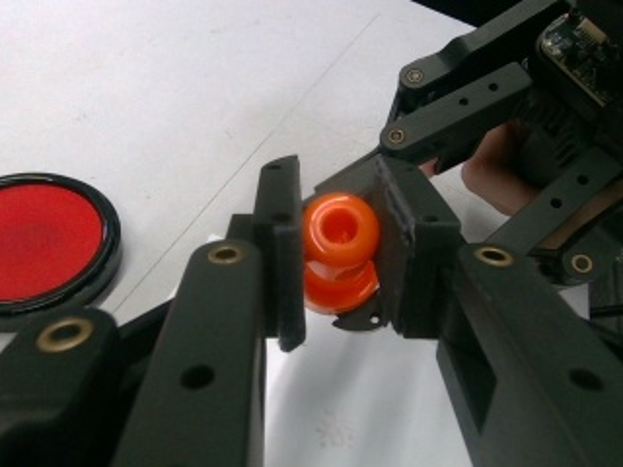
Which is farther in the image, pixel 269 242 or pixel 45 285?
pixel 45 285

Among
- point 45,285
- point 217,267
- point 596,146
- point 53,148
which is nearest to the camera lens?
point 217,267

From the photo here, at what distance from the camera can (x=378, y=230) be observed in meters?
0.103

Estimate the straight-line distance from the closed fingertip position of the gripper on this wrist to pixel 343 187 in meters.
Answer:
0.019

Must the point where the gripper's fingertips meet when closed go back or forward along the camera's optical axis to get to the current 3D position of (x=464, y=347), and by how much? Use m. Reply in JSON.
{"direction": "back", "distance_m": 0.028}

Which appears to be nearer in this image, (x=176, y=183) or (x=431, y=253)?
(x=431, y=253)

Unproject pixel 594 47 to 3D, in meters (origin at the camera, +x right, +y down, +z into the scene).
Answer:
(0.081, -0.053, 0.120)

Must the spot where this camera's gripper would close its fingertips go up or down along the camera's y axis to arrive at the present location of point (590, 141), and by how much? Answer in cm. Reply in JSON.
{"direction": "up", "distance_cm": 2.3}

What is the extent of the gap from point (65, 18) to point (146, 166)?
14.3cm

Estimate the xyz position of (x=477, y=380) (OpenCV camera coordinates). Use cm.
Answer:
(2.9, 2.6, 7.5)

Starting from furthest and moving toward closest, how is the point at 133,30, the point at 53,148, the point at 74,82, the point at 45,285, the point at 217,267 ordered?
the point at 133,30
the point at 74,82
the point at 53,148
the point at 45,285
the point at 217,267

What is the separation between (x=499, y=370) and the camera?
0.061m

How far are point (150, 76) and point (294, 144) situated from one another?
0.099 metres

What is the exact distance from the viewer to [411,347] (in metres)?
0.186

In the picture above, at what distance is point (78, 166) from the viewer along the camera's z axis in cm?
20.3

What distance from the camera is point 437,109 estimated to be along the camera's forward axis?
131 millimetres

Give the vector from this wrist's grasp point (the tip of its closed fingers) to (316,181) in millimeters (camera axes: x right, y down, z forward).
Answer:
(-1, -24, 127)

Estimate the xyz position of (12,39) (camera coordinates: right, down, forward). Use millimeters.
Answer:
(-177, -115, 247)

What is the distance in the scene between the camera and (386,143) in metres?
0.130

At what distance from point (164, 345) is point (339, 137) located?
0.223m

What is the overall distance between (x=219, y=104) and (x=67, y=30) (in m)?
0.111

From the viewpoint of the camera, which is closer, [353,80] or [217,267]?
[217,267]

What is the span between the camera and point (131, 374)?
0.067 m

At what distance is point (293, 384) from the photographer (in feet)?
0.538

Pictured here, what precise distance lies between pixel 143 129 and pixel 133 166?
0.094 ft

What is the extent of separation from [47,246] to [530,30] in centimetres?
18.7

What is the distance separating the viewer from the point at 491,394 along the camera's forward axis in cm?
7.2
